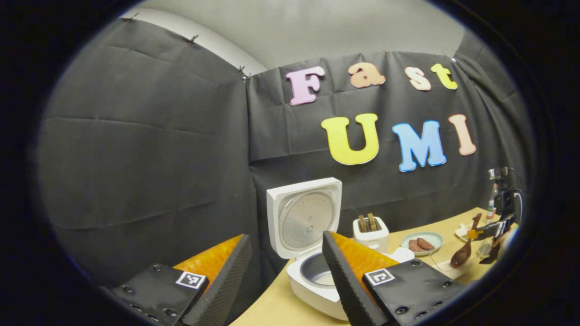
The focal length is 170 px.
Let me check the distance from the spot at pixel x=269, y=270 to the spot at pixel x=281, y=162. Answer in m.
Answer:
0.935m
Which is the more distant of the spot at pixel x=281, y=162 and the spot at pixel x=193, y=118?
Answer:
It would be the spot at pixel x=281, y=162.
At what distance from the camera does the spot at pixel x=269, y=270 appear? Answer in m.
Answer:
About 1.010m.
